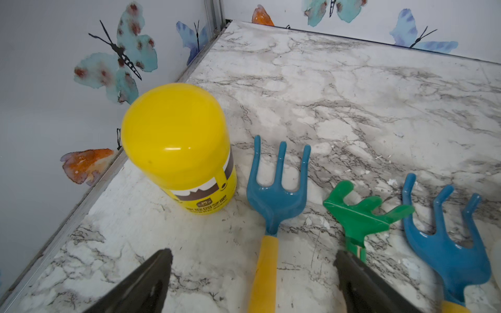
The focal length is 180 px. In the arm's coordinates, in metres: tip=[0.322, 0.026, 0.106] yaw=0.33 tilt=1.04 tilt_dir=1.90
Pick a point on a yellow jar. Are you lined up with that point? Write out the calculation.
Yellow jar: pixel (174, 131)
Where the gripper would land if it went straight down: (252, 268)
Error right in the picture ≈ -0.049 m
Error up in the picture ≈ 0.066 m
Picture right, in the arm's axes = (cos(yaw), sin(yaw)) = (cos(0.33), sin(0.33)) = (0.946, 0.324)
Picture up, in the arm's axes = (-sin(yaw), cos(yaw)) = (-0.324, 0.946)
Move = error right × picture right + error up × picture up = -0.049 × (0.946, 0.324) + 0.066 × (-0.324, 0.946) = (-0.068, 0.047) m
New position = tip + move = (0.322, 0.026) + (-0.068, 0.047) = (0.254, 0.073) m
Length of the move = √((-0.068)² + 0.047²) = 0.083 m
Lined up (within 0.02 m)? 0.083 ≥ 0.02, so no
